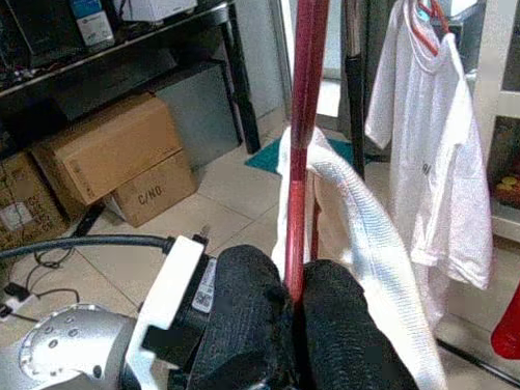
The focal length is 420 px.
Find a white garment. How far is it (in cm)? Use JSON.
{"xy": [420, 108], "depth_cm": 65.5}
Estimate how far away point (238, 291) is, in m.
0.076
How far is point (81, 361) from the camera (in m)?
0.236
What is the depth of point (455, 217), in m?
0.578
